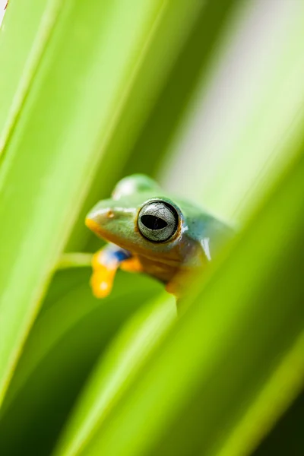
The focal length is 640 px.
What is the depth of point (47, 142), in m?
0.086
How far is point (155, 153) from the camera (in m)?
0.109
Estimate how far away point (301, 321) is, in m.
0.064
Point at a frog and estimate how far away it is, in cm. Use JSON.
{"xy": [152, 235], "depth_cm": 10.6}
